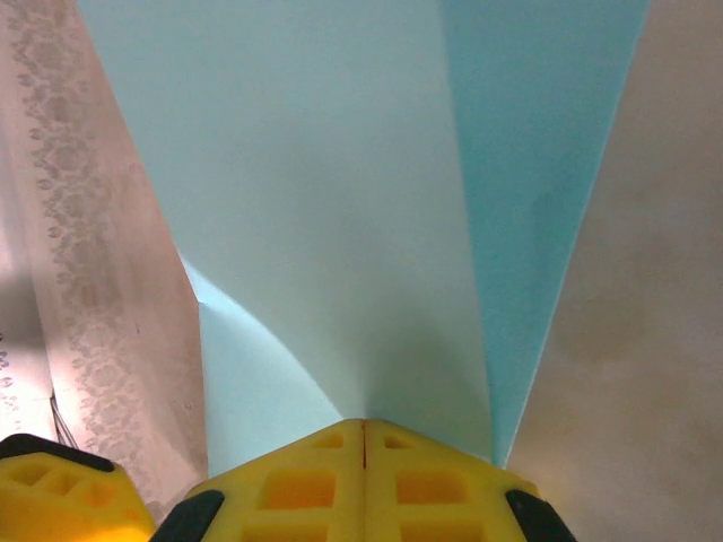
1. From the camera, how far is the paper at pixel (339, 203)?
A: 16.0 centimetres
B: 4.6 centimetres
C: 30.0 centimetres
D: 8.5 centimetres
D
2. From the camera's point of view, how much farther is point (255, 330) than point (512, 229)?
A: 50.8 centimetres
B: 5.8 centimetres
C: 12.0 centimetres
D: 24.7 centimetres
B
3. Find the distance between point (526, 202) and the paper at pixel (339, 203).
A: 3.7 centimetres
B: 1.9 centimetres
A
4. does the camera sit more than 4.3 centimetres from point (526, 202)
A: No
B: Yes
B
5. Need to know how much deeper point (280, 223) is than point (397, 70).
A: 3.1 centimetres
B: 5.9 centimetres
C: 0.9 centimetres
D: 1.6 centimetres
A
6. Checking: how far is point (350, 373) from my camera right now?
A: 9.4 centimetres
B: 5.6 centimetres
A
